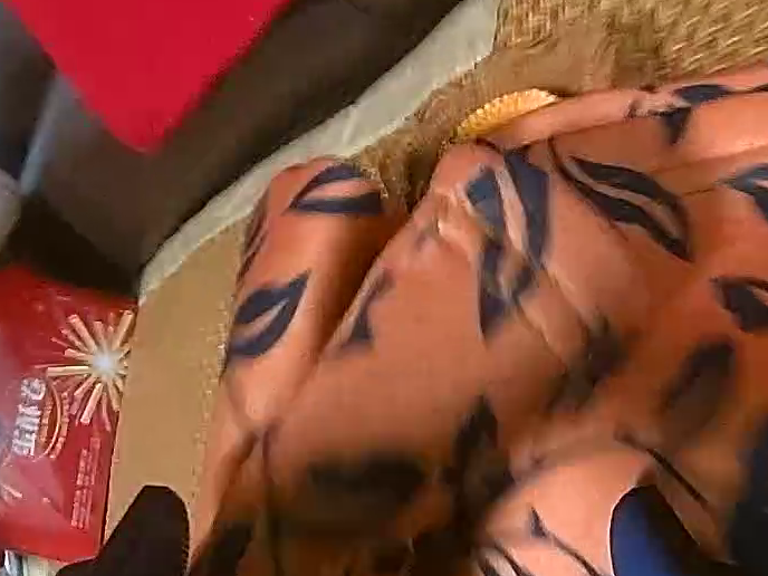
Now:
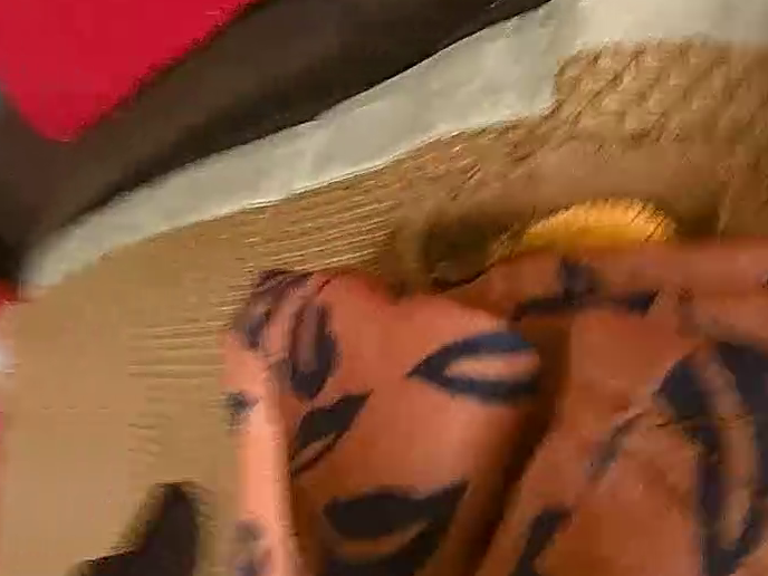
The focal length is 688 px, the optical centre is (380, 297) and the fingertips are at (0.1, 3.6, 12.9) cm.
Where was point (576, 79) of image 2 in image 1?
[508, 9]
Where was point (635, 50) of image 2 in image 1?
out of view
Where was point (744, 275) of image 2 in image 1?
[603, 116]
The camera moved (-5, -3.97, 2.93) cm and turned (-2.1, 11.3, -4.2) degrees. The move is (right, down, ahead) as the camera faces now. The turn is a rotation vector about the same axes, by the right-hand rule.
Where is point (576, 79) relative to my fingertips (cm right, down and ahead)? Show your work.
Same point in image 1: (508, 9)
Lens distortion: large, but it mostly cancels out here
Corrected for the turn = (508, 9) rotated by (2.1, -11.3, 4.2) degrees = (393, -10)
Shift in x = 393 − 576 = -183 px
Pixels from centre = 393 − 380 = 13 px
Depth = (focal length × move right − pixels from centre × move ahead) / shift = (688 × (-5) − 13 × 2.93) / (-183) = (-3440 − 38.09) / (-183) = -3478.09 / (-183) = 19.0 cm
Right of the camera ≈ 5.8 cm
Down from the camera ≈ -6.4 cm
Offset = (right, down, depth) − fingertips = (5.8, -6.4, 19.0) − (0.1, 3.6, 12.9) = (5.7, -10.0, 6.1) cm
Between the fingers? no
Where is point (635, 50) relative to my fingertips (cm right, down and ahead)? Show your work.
Same point in image 1: out of view, so can't triangulate
Estimated depth ≈ 18.5 cm
Right of the camera ≈ 7.6 cm
Down from the camera ≈ -7.3 cm
Offset = (right, down, depth) − fingertips = (7.6, -7.3, 18.5) − (0.1, 3.6, 12.9) = (7.5, -10.9, 5.6) cm
Between the fingers? no
